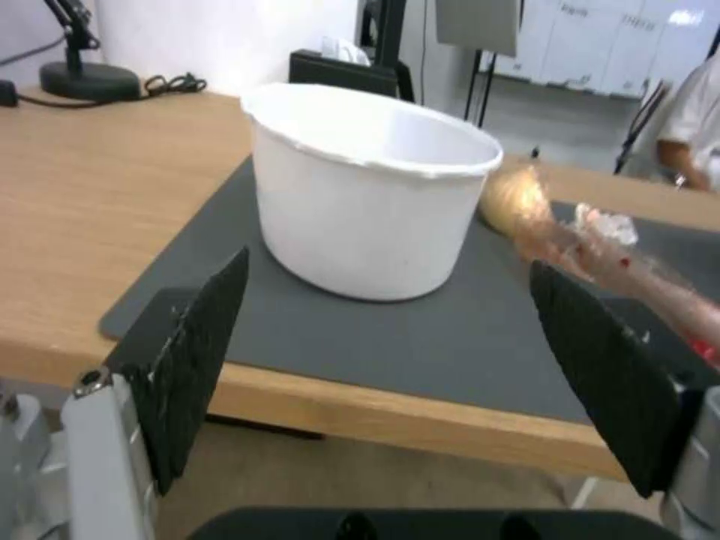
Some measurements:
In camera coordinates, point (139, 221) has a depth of 0.342 m.
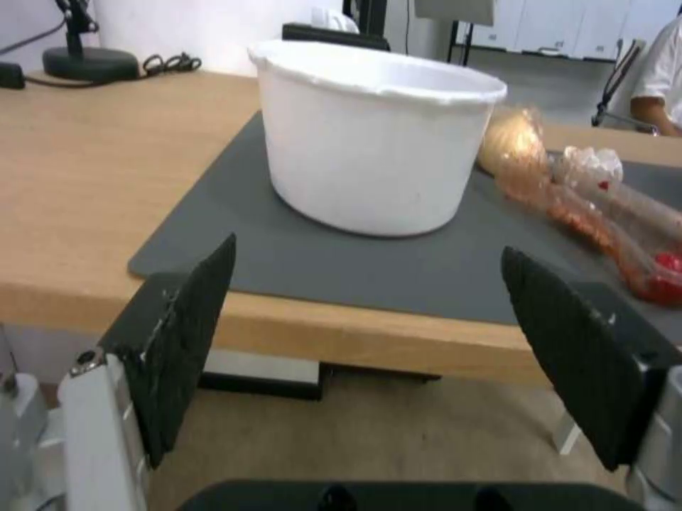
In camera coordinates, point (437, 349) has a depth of 0.226 m.
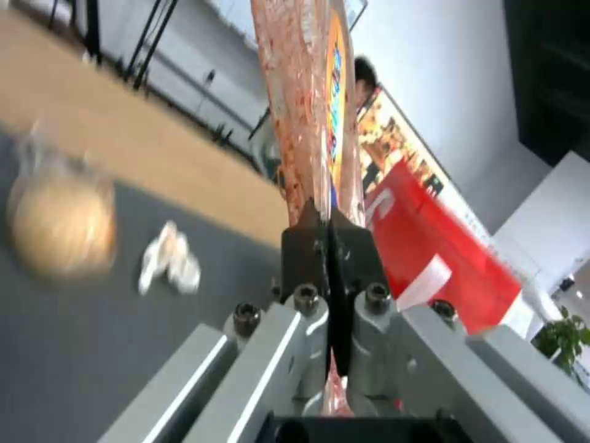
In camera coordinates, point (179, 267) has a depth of 0.368 m.
